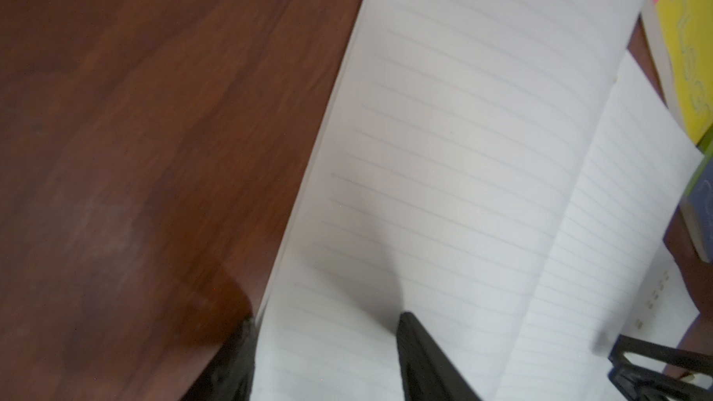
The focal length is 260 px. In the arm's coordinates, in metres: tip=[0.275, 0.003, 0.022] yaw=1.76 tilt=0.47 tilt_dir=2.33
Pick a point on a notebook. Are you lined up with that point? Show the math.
Notebook: pixel (494, 179)
Where the gripper would land: (323, 304)
Offset right in the picture ≈ 0.062 m
Offset up in the picture ≈ 0.045 m
Picture right, in the arm's axes = (cos(yaw), sin(yaw)) = (cos(1.76), sin(1.76)) = (-0.188, 0.982)
Picture up, in the arm's axes = (-sin(yaw), cos(yaw)) = (-0.982, -0.188)
Move = offset right · picture right + offset up · picture up = 0.062 · (-0.188, 0.982) + 0.045 · (-0.982, -0.188) = (-0.056, 0.052) m
Target = tip + move = (0.275, 0.003) + (-0.056, 0.052) = (0.219, 0.055) m
Distance to move = √((-0.056)² + 0.052²) = 0.076 m
Lined up (within 0.02 m)? 0.076 ≥ 0.02, so no
